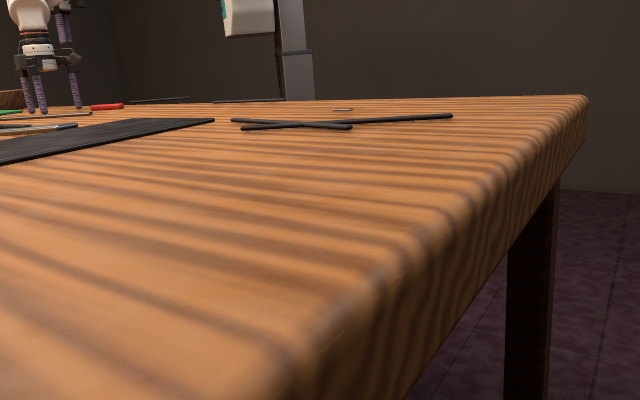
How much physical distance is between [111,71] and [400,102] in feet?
14.758

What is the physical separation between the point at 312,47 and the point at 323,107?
109.40 inches

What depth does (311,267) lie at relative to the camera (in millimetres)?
218

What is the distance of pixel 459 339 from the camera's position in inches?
58.10

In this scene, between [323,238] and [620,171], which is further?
[620,171]

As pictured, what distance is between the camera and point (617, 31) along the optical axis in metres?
2.492

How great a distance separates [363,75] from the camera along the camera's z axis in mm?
3349

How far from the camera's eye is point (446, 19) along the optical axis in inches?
115.84

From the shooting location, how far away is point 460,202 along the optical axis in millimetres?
297

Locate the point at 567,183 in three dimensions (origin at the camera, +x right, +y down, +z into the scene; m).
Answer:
(1.426, -0.095, 2.822)

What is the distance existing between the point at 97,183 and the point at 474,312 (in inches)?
56.66

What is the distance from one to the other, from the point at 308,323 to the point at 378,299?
0.129 ft

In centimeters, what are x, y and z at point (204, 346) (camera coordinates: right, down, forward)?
(-3.8, 4.9, 16.3)

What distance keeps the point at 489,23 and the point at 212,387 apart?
3.050 m

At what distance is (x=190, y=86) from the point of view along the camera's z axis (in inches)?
169.55

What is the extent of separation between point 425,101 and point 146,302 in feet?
2.401

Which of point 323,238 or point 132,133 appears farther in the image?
point 132,133

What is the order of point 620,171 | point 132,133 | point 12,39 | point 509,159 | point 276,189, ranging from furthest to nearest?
1. point 12,39
2. point 620,171
3. point 132,133
4. point 509,159
5. point 276,189

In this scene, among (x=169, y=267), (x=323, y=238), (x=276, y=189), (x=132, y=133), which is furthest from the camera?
(x=132, y=133)

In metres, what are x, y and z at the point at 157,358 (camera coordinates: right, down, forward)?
(-0.053, 0.051, 0.159)

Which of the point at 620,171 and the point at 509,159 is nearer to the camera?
the point at 509,159

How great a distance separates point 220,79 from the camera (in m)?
4.087

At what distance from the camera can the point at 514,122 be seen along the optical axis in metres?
0.557
